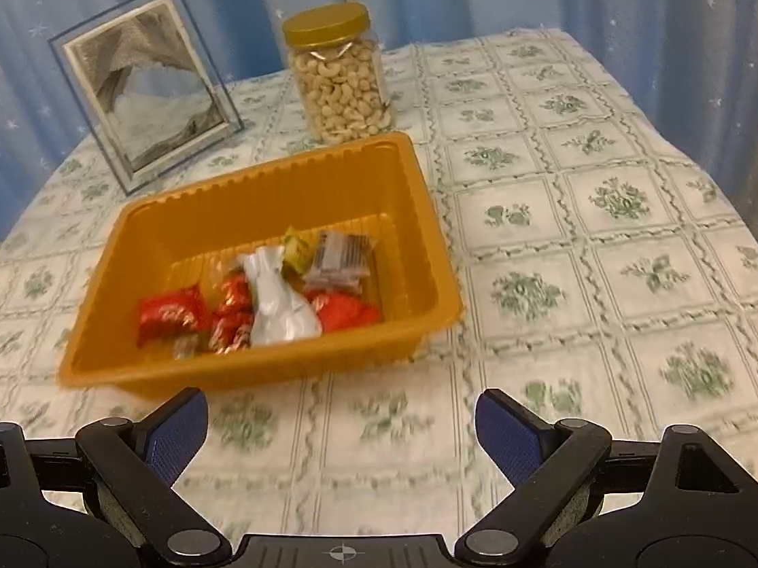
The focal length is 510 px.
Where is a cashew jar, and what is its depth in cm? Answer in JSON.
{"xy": [340, 80], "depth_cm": 49.9}
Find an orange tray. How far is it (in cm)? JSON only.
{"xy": [432, 240], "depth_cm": 31.6}
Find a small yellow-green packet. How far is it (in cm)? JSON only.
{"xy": [298, 250], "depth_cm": 40.4}
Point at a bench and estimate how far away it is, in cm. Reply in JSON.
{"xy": [582, 226], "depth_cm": 37.3}
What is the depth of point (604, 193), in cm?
38.8
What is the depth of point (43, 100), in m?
0.86
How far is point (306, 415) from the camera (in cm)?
32.0
